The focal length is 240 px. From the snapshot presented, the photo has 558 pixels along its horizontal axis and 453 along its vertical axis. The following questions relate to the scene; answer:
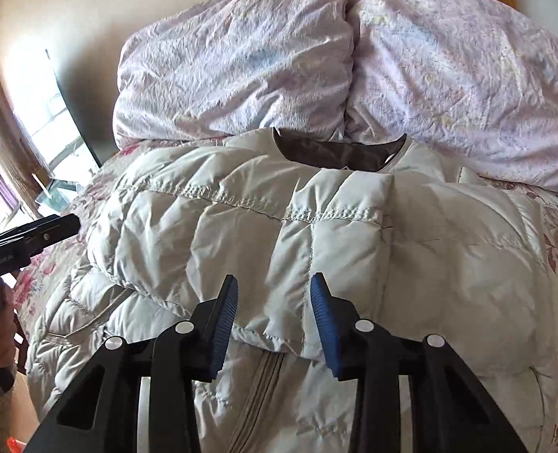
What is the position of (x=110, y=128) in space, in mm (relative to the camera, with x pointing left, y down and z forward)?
(752, -434, 831)

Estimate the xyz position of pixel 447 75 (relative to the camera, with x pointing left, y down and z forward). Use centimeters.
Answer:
(-24.4, -21.4, 23.6)

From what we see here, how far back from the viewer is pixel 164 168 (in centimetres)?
23.2

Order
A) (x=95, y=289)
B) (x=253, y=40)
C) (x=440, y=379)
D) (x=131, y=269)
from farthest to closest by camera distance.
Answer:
(x=253, y=40)
(x=95, y=289)
(x=131, y=269)
(x=440, y=379)

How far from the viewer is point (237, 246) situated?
0.17 m

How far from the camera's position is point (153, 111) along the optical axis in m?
0.45

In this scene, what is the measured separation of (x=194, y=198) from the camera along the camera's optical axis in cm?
19.8

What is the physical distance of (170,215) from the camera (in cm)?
19.0

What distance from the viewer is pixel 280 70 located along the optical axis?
32.0 cm

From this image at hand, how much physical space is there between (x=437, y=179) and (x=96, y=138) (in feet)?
4.09

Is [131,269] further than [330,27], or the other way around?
[330,27]

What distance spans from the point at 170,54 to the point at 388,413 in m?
0.60

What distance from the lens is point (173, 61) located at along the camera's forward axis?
0.40 meters

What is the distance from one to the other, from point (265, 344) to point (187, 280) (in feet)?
0.24

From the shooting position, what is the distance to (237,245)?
17.4cm

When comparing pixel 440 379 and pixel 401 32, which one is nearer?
pixel 440 379

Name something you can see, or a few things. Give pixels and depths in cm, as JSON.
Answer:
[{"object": "cream quilted puffer jacket", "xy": [267, 232], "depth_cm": 17.8}, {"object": "zip", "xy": [251, 397], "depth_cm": 13.4}]

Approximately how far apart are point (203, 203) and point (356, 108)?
0.29 m
